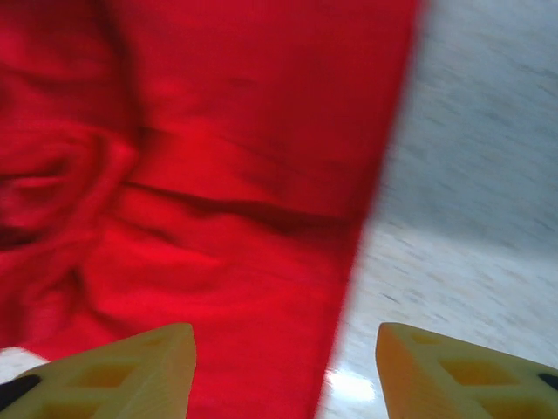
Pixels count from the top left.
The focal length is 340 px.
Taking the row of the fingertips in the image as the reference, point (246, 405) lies below it.
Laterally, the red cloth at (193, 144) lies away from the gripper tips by 0.04 meters left.
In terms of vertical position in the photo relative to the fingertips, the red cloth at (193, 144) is further up.
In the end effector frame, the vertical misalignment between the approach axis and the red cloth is 0.03 meters up.
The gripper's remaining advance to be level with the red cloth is 0.10 meters.
